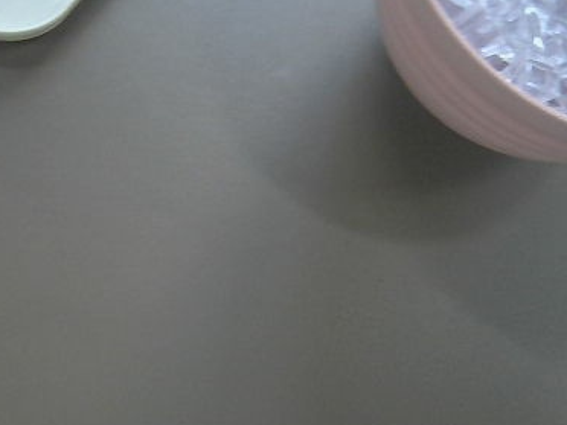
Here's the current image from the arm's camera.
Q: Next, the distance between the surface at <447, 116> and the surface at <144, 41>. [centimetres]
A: 15.1cm
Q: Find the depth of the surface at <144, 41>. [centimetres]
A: 34.8cm
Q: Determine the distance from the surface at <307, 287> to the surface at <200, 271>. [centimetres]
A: 5.2cm
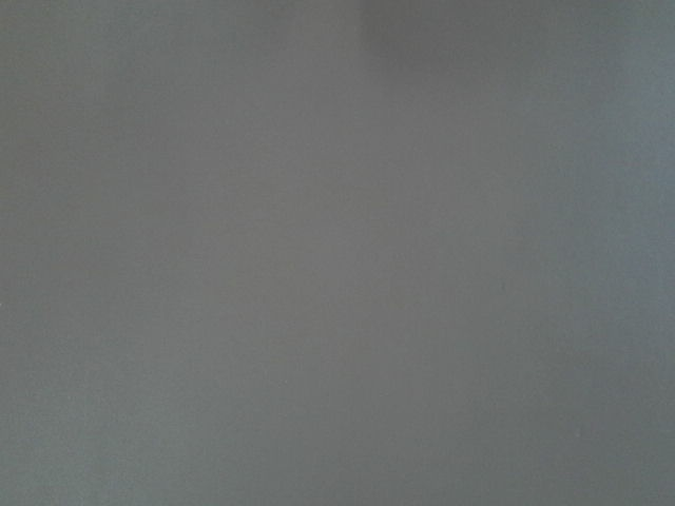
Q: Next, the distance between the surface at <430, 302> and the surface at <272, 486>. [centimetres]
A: 16.9cm
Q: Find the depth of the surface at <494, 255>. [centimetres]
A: 33.2cm
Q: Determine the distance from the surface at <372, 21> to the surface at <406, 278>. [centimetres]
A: 17.5cm
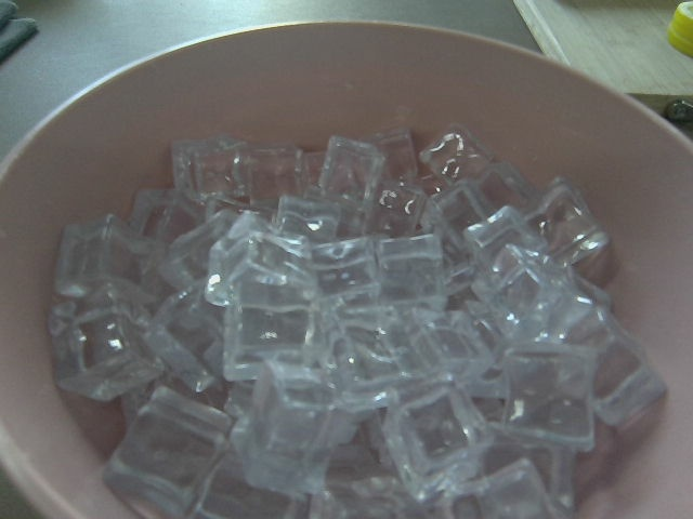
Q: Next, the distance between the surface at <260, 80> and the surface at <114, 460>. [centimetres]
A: 17.0cm
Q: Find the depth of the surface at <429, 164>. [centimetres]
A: 24.5cm
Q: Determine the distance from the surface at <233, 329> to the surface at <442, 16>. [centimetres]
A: 38.0cm
